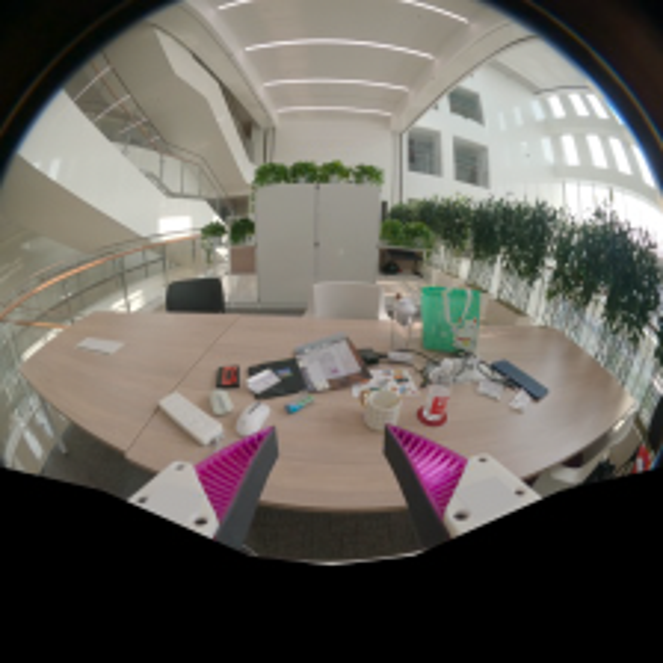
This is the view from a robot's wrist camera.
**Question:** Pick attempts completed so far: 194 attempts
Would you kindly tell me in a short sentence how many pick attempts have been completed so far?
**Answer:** So far, 194 pick attempts have been completed.

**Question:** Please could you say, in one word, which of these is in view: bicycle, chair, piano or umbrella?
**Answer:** Chair

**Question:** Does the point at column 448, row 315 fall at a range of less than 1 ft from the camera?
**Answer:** no

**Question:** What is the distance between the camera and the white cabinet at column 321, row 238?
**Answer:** about 9.9 ft

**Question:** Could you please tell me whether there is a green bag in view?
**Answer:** Yes, there is a green bag in view.

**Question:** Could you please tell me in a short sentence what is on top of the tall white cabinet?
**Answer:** Leafy green plants are on top of the tall white cabinet.

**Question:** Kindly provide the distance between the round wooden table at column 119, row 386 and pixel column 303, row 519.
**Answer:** about 3.3 ft

